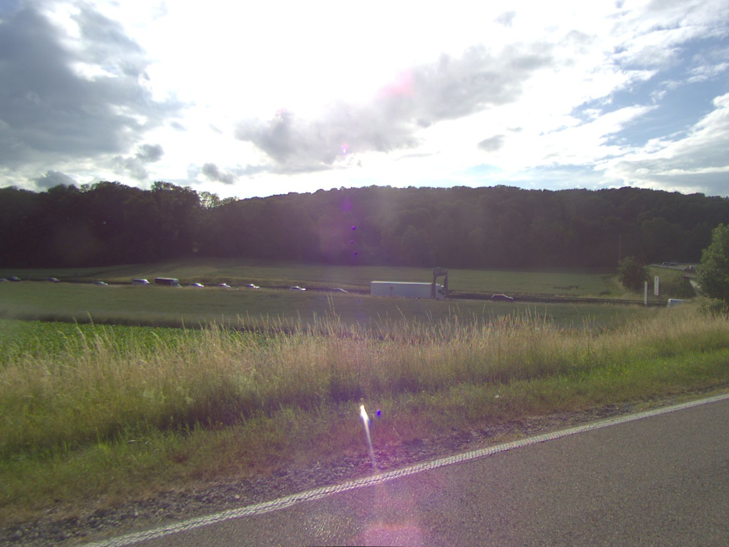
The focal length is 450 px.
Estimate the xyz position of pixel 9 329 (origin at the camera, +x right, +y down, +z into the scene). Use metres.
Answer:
(-20.47, 3.10, 25.51)

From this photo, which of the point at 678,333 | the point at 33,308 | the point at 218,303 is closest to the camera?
the point at 678,333

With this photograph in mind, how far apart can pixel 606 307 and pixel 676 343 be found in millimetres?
61406

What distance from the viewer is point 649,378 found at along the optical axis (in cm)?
675

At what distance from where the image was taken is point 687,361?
7809 mm

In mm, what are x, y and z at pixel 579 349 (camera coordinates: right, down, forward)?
(4018, 1376, 8450)

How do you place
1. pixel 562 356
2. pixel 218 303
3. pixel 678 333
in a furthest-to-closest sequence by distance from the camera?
pixel 218 303, pixel 678 333, pixel 562 356

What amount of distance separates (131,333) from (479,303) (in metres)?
56.4

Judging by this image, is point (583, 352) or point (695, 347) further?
point (695, 347)

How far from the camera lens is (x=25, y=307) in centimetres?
3604

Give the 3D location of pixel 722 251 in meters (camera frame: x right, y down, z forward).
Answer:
(29.91, -1.75, 38.00)

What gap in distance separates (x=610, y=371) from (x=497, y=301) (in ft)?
233

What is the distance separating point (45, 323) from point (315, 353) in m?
29.9

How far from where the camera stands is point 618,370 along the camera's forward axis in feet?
23.2

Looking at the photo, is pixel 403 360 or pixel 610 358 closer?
pixel 403 360

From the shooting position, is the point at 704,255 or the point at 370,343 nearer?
the point at 370,343

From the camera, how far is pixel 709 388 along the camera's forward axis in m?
6.36

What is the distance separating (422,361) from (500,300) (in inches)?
2929

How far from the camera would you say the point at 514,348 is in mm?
7662

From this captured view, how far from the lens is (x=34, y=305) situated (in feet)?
123

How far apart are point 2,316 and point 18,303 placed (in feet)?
17.4

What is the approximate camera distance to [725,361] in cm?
819

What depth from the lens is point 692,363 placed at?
7.75 metres
